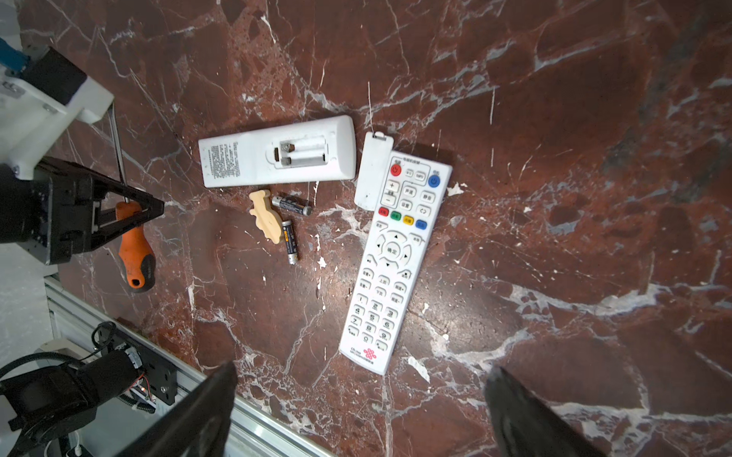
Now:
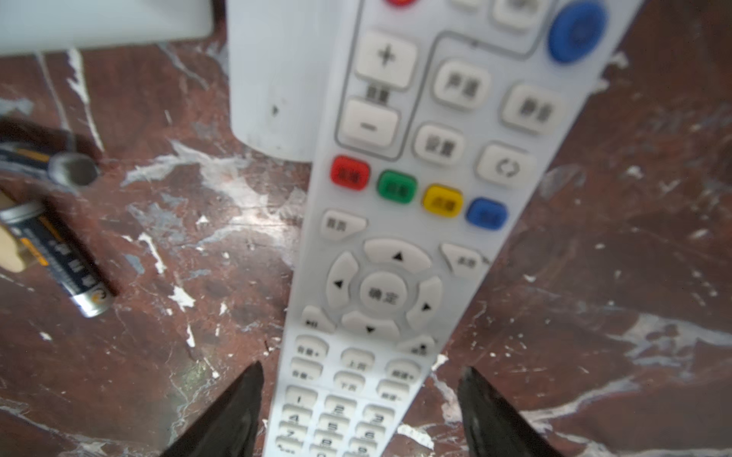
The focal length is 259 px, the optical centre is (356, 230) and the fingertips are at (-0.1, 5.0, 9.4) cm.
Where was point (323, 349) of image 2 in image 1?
[372, 273]
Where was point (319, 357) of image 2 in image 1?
[370, 277]
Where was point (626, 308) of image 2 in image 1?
[504, 281]
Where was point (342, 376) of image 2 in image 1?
[377, 288]
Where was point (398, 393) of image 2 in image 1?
[398, 298]
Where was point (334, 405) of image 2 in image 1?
[373, 304]
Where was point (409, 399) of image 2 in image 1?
[402, 305]
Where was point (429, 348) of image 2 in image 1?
[408, 275]
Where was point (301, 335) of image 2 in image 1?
[365, 268]
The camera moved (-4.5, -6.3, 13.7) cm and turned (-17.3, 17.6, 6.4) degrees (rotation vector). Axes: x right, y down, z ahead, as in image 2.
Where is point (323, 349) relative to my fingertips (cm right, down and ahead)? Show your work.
In image 1: (372, 273)
Lens distortion: small
Without the rotation = (372, 273) rotated by (17.3, -17.6, -6.4) degrees = (291, 196)
Shift in y = 196 - 349 = -153 px
Pixels from centre = 196 - 230 = -34 px
Depth = (focal length * move down - pixels from centre * move ahead) / shift = (259 * (-6.3) - (-34) * 13.7) / (-153) = (-1631.7 - (-465.8)) / (-153) = -1165.9 / (-153) = 7.6 cm
Right of the camera ~ -1.0 cm
Down from the camera ~ 3.3 cm
Offset = (right, down, depth) - fingertips = (-1.0, 3.3, 7.6) - (-0.1, 5.0, 9.4) = (-0.9, -1.7, -1.8) cm
Would closing now pinch that exact spot? no
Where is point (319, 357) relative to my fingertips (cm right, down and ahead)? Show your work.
In image 1: (370, 277)
Lens distortion: small
Without the rotation = (370, 277) rotated by (17.3, -17.6, -6.4) degrees = (290, 201)
Shift in y = 201 - 357 = -156 px
Pixels from centre = 201 - 230 = -29 px
Depth = (focal length * move down - pixels from centre * move ahead) / shift = (259 * (-6.3) - (-29) * 13.7) / (-156) = (-1631.7 - (-397.3)) / (-156) = -1234.4 / (-156) = 7.9 cm
Right of the camera ~ -1.1 cm
Down from the camera ~ 3.6 cm
Offset = (right, down, depth) - fingertips = (-1.1, 3.6, 7.9) - (-0.1, 5.0, 9.4) = (-1.0, -1.4, -1.5) cm
Would closing now pinch that exact spot? no
